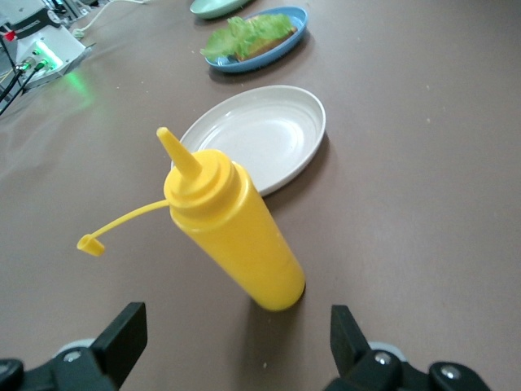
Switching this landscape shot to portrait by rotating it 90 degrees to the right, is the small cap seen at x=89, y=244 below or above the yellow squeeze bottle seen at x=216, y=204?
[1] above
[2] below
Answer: 1
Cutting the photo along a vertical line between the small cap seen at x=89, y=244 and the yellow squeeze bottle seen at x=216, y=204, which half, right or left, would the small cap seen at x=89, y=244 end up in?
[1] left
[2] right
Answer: 1
